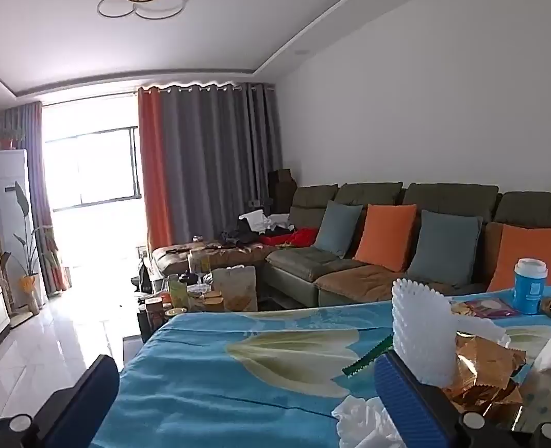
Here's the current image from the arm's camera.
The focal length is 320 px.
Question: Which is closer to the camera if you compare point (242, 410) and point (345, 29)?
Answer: point (242, 410)

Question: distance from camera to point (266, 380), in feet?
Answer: 0.8

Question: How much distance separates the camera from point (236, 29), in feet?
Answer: 7.8

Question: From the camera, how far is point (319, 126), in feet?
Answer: 10.2

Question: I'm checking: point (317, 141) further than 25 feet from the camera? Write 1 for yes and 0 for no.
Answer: 0

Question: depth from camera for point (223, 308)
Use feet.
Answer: 3.3

